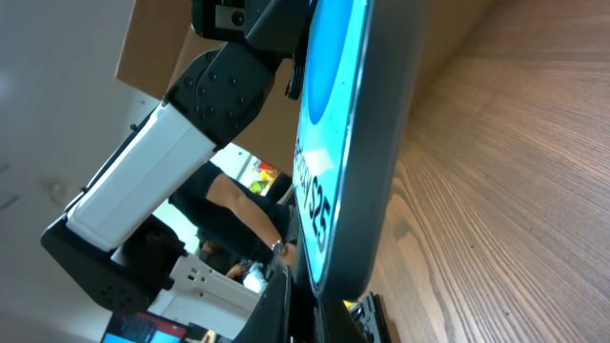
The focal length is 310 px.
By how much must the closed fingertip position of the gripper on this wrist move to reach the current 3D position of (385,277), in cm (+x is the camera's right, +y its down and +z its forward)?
(15.9, 17.0, 49.4)

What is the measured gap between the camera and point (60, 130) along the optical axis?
2.943 m

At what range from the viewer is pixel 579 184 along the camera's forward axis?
0.351 metres

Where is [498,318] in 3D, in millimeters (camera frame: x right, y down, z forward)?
(231, 174, 360)

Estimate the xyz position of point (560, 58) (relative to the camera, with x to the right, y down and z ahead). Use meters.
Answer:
(0.388, -0.168, 0.459)

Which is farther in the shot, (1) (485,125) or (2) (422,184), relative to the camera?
(2) (422,184)

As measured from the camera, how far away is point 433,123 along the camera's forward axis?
0.699m

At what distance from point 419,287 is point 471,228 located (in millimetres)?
126

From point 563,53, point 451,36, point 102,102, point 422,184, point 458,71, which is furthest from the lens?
point 102,102

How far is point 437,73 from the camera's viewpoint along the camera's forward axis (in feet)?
2.606

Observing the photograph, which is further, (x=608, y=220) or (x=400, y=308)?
(x=400, y=308)

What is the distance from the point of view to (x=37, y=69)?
2710 mm

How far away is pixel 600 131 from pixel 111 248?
54.9 cm

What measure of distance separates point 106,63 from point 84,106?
47.9cm

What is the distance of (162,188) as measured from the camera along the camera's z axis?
0.265 meters

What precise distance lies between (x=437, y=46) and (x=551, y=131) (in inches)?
17.19

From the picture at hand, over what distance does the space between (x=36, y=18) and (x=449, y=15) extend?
327.9cm

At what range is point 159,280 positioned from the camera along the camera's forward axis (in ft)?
1.120

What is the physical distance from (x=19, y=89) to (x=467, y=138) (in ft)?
12.032

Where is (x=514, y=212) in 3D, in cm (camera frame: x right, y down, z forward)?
(28.1, 5.7, 40.7)

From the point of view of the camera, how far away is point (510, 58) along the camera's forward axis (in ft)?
1.842

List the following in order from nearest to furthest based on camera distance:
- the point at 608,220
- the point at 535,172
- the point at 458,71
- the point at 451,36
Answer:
the point at 608,220 → the point at 535,172 → the point at 458,71 → the point at 451,36

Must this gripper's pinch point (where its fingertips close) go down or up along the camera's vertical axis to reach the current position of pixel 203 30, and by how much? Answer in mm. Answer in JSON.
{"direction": "up", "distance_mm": 96}

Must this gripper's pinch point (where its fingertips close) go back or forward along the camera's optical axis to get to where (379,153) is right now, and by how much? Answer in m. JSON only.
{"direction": "back", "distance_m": 0.054}

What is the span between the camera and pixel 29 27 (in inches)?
101.62

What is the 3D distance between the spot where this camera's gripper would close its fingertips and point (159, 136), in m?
0.196

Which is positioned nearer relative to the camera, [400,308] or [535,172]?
[535,172]
